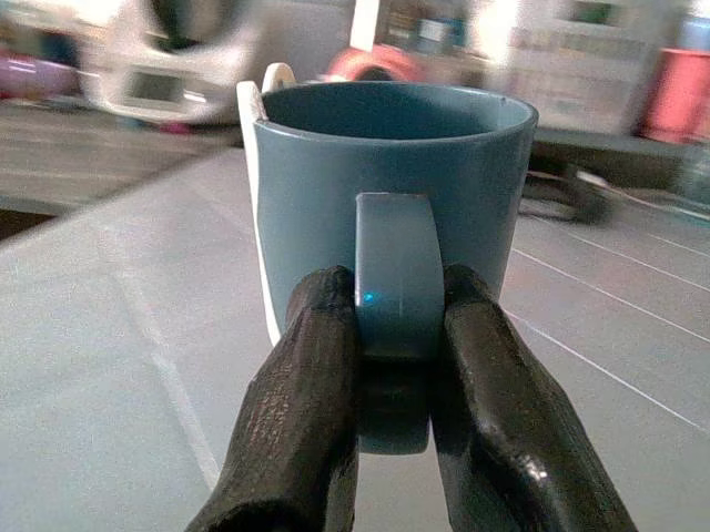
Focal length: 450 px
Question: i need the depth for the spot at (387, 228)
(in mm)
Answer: approx. 83 mm

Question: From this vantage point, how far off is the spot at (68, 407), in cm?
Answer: approx. 18.3 cm

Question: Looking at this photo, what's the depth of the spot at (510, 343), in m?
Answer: approx. 0.067 m

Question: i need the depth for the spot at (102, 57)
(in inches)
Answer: approx. 31.0 in

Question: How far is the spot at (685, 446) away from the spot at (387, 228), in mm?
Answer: approx. 207 mm

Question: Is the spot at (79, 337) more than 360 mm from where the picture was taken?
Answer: no

